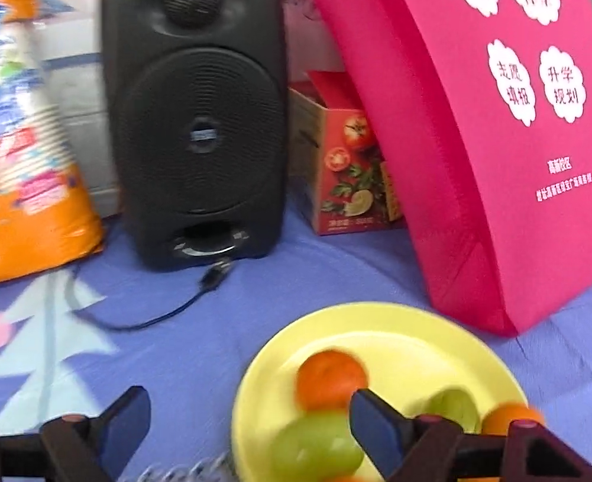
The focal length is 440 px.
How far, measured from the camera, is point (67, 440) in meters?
0.079

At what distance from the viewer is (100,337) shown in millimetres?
267

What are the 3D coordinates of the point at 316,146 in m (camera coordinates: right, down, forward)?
(0.017, -0.076, 0.350)

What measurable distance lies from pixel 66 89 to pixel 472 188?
33.7cm

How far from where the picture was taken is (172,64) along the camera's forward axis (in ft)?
0.832

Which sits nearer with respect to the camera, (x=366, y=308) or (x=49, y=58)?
(x=366, y=308)

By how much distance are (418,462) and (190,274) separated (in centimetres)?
27.2

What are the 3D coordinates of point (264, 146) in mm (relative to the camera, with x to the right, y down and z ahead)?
(-21, -66, 302)

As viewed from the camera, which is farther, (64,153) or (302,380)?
(64,153)

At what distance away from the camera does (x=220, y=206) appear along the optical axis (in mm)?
312

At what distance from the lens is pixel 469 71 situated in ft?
0.904

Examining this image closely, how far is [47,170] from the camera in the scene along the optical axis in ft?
0.957

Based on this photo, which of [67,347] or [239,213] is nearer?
[67,347]

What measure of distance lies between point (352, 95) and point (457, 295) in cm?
17.4

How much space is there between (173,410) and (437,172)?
223 mm

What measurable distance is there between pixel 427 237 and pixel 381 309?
6.3cm

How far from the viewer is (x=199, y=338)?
0.915ft

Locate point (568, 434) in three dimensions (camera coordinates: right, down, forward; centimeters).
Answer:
(18.8, 12.2, 23.5)

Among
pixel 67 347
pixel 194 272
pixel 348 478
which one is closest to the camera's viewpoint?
pixel 348 478

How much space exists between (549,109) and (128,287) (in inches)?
15.19

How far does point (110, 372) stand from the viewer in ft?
0.808

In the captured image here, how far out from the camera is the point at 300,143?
386 millimetres

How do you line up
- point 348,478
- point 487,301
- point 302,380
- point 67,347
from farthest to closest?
point 487,301, point 67,347, point 302,380, point 348,478
